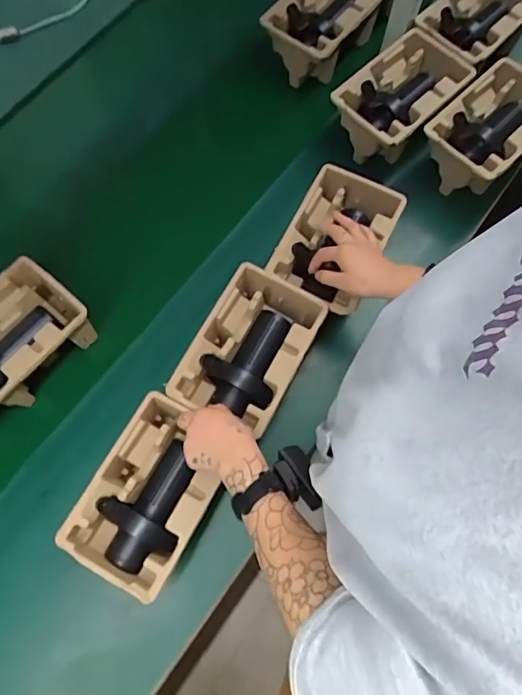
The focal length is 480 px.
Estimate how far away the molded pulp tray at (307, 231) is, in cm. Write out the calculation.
Endpoints: (390, 188), (329, 310)
Actual size ≈ 20.9 cm
Size in the image = √((390 − 329)² + (310 − 188)²) = 136 px
Depth = focal length × actual size / size in the image = 480 × 20.9 / 136 = 73.8 cm
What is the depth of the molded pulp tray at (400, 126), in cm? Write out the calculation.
Endpoints: (457, 54), (356, 163)
Actual size ≈ 26.0 cm
Size in the image = √((457 − 356)² + (163 − 54)²) = 149 px
Depth = focal length × actual size / size in the image = 480 × 26.0 / 149 = 83.8 cm
